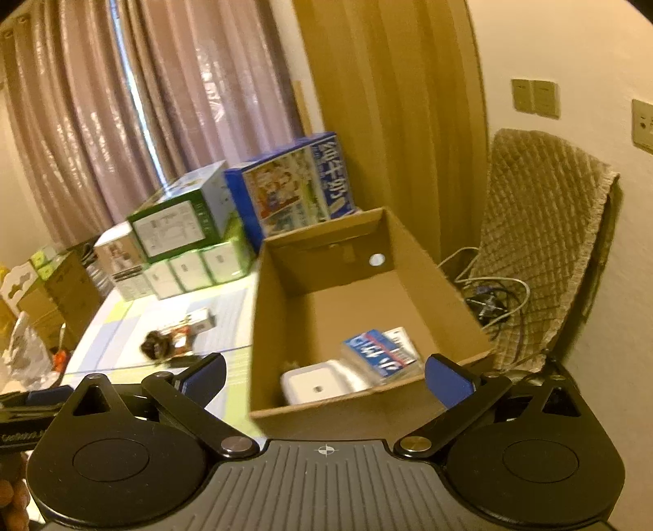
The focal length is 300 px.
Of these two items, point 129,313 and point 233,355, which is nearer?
point 233,355

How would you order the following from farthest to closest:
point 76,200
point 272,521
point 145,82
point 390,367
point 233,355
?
1. point 76,200
2. point 145,82
3. point 233,355
4. point 390,367
5. point 272,521

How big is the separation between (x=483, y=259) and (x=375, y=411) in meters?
0.81

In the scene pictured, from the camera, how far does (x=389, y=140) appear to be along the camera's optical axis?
2.491 feet

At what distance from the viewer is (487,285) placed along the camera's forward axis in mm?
861

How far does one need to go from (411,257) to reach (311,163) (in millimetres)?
373

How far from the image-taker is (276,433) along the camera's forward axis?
242mm

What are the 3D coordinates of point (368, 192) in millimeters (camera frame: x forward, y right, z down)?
(835, 122, -255)

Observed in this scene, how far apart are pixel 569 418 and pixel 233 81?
1678mm

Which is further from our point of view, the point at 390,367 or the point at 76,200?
the point at 76,200

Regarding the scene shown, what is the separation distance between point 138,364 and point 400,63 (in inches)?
36.87

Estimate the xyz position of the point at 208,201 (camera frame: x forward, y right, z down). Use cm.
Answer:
(57.9, -23.7, -16.5)

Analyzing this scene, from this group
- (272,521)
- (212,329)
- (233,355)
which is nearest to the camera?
(272,521)

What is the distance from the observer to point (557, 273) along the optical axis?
21.58 inches

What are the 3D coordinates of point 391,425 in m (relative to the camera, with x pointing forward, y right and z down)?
(0.256, 0.061, 0.131)

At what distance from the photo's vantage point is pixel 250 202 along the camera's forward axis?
0.60m

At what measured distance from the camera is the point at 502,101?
2.091 ft

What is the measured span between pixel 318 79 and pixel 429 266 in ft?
1.93

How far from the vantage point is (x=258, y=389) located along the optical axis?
272 mm

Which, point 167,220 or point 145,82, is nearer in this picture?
point 167,220

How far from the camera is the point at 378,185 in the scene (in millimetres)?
826

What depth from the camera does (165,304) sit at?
655 mm

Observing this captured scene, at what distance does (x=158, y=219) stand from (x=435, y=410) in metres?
0.61
